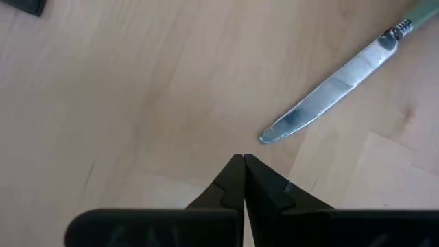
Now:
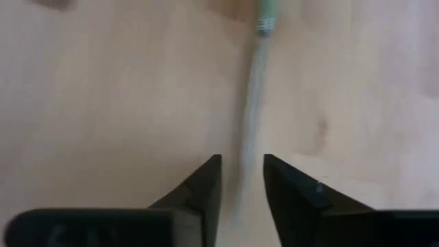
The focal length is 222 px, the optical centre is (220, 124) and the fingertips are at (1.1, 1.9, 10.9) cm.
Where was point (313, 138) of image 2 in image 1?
[393, 123]
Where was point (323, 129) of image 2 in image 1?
[407, 116]
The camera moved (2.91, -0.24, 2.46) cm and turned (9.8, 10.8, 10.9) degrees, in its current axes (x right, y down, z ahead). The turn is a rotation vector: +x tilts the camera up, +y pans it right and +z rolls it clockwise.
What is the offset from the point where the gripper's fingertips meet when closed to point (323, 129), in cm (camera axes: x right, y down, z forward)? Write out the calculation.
In image 1: (407, 116)
Lens distortion: small
Without the rotation = (407, 116) rotated by (-9.8, -10.8, -10.9) degrees = (344, 125)
Parallax in x = 344 - 323 = 21 px
Pixels from centre = 344 - 220 = 124 px
Depth = (focal length × move right - pixels from centre × move ahead) / parallax = (222 × 2.91 - 124 × 2.46) / 21 = (646.02 - 305.04) / 21 = 340.98 / 21 = 16.2 cm
Right of the camera = (x - centre x) × depth / focal length = (323 - 220) × 16.2 / 222 = 7.5 cm
Down from the camera = (y - centre y) × depth / focal length = (129 - 124) × 16.2 / 222 = 0.4 cm
From the fingertips = (right, down, depth) - fingertips = (7.5, 0.4, 16.2) - (1.1, 1.9, 10.9) = (6.4, -1.5, 5.3) cm
If I closed now, would that point be between the fingertips? no
